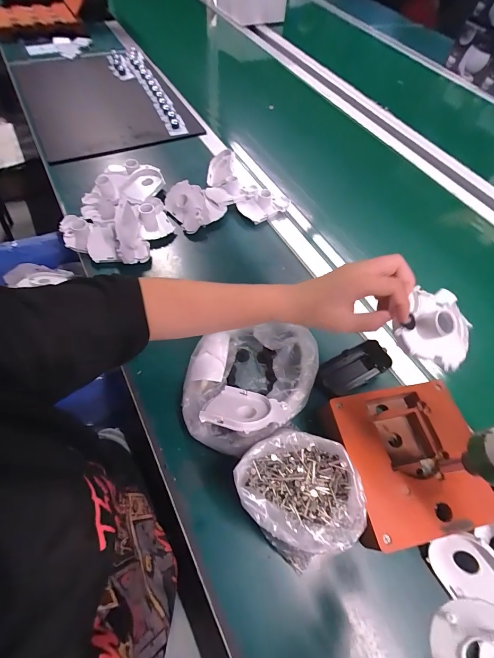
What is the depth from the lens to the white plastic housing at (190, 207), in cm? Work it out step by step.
Edges: (172, 186), (205, 225)
Physical span parallel to the image plane ≈ 9.8 cm
Span in pixels = sqrt((205 - 172)^2 + (225 - 186)^2) = 51 px
Focal length ≈ 310 px
Depth = focal length * physical span / span in pixels = 310 * 9.8 / 51 = 59.6 cm
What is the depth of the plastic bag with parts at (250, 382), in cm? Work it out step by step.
Edges: (182, 387), (312, 387)
Physical span parallel to the image plane ≈ 17.3 cm
Span in pixels = 312 - 182 = 130 px
Depth = focal length * physical span / span in pixels = 310 * 17.3 / 130 = 41.3 cm
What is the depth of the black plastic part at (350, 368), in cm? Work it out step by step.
Edges: (321, 388), (384, 349)
Physical span parallel to the image plane ≈ 10.8 cm
Span in pixels = sqrt((384 - 321)^2 + (388 - 349)^2) = 74 px
Depth = focal length * physical span / span in pixels = 310 * 10.8 / 74 = 45.2 cm
